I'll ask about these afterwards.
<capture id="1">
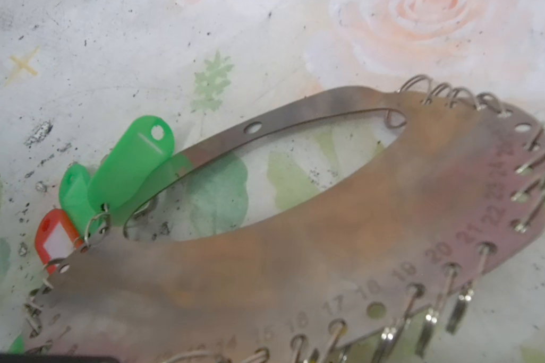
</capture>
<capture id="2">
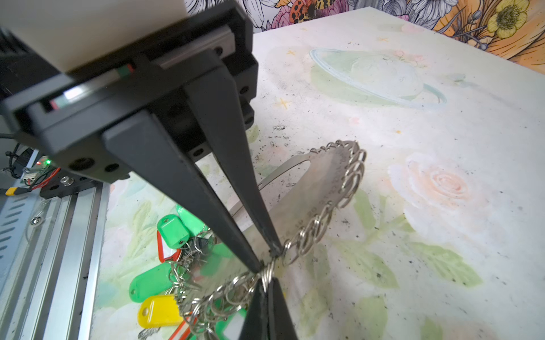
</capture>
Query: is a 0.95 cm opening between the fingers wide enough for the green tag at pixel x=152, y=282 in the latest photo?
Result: no
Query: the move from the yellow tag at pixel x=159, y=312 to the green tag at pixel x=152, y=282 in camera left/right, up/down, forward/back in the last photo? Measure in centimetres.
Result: 1.4 cm to the left, 1.6 cm up, 1.3 cm forward
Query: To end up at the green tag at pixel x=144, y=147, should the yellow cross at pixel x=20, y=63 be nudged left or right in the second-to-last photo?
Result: right
